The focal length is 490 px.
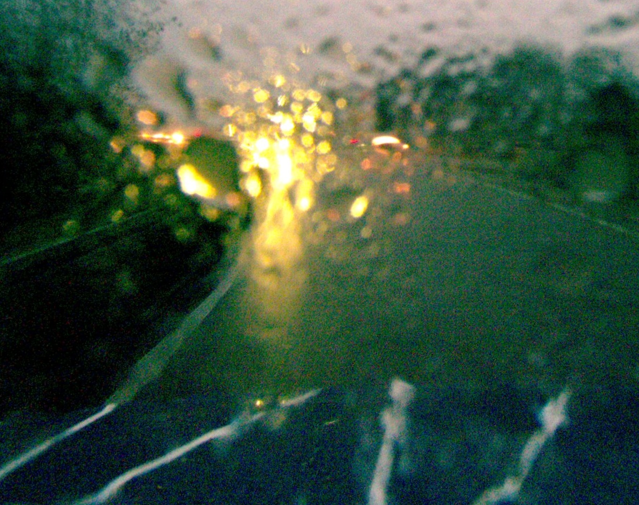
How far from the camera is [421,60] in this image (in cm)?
7055

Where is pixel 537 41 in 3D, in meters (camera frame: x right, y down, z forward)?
(26.31, -24.86, 52.57)

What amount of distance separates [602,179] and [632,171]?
1.15m

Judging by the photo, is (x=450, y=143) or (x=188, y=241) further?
(x=450, y=143)

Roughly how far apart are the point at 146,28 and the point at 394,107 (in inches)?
2187

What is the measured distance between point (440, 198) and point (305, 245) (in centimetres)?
348

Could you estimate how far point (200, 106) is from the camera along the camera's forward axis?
9.51 meters

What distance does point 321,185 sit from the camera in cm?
1582

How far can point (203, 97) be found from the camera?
9.42 m

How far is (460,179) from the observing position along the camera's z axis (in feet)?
41.6

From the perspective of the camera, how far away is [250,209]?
11165 millimetres

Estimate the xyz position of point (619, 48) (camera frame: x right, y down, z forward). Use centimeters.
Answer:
(3411, -2238, 4795)

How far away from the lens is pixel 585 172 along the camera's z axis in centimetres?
999

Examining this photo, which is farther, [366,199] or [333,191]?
[333,191]

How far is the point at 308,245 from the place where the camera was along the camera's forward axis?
797 cm

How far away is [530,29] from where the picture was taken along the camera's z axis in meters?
53.0

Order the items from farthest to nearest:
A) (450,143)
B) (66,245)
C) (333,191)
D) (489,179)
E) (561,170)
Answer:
(450,143), (333,191), (489,179), (561,170), (66,245)

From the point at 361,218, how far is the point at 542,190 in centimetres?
384

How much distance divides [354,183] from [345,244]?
8.43 metres

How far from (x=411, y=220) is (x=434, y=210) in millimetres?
465

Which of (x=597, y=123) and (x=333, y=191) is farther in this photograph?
(x=597, y=123)

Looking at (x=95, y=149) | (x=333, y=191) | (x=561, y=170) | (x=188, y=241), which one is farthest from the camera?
(x=95, y=149)

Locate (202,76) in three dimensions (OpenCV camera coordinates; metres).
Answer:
(-2.16, -3.25, 9.21)
